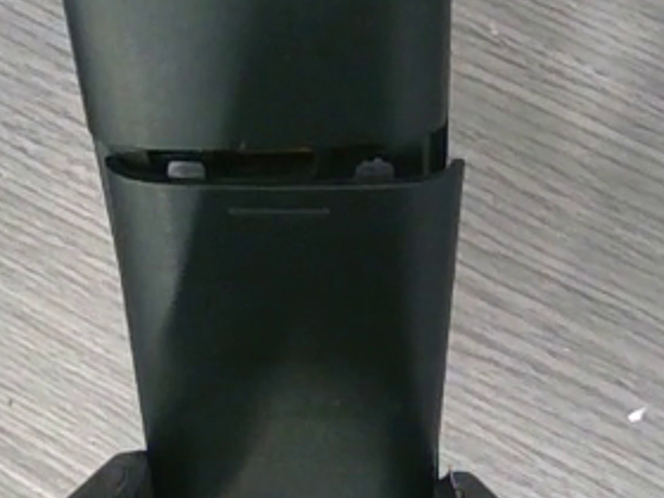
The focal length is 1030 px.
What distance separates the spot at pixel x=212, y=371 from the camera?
approx. 124 millimetres
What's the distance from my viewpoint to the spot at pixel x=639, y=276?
approx. 211 millimetres
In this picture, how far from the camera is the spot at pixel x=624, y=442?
approx. 219 millimetres
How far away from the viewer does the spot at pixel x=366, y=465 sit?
approx. 131 millimetres
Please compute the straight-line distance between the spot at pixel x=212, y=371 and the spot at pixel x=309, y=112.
approx. 36 millimetres
